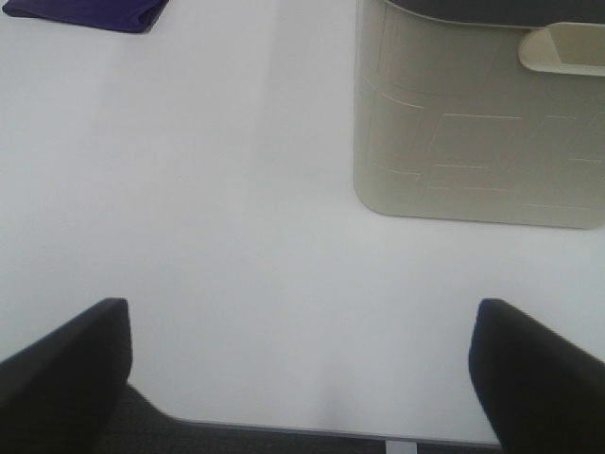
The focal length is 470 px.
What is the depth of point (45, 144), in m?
0.430
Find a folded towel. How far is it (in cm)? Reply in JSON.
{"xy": [86, 14], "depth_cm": 52.8}
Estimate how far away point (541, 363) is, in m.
0.093
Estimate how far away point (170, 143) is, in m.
0.433
